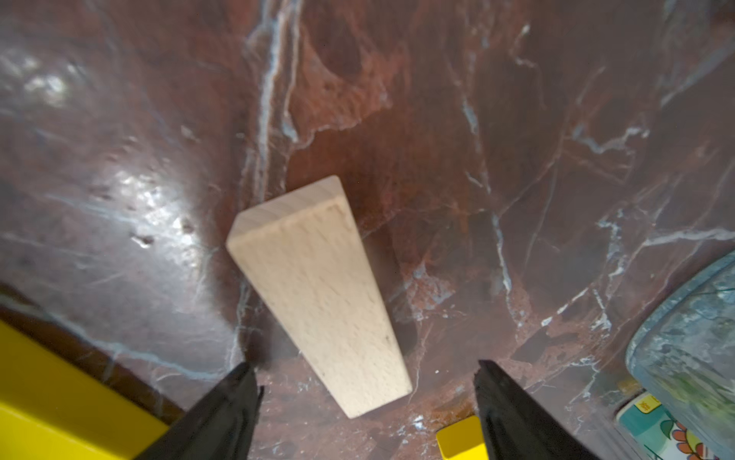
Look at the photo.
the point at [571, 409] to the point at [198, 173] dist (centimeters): 29.8
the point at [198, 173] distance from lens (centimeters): 6.3
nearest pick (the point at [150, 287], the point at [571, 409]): point at [150, 287]
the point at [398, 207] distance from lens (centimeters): 8.1
